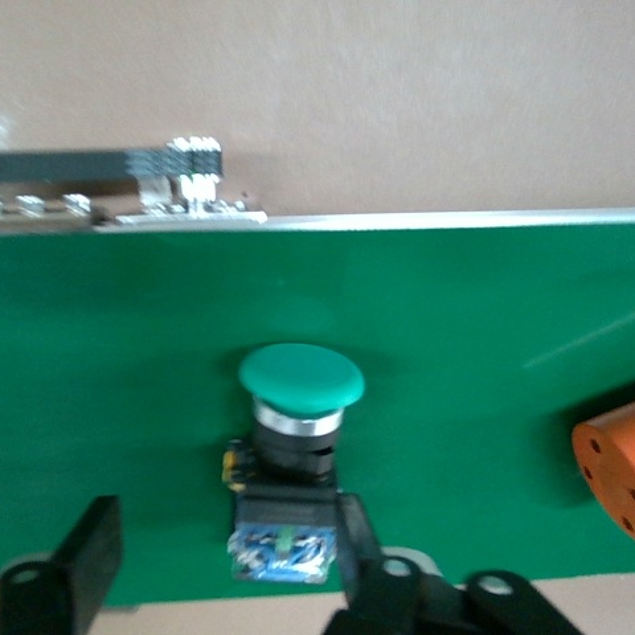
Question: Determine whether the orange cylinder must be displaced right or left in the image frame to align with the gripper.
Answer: left

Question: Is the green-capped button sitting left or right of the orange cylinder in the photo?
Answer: left

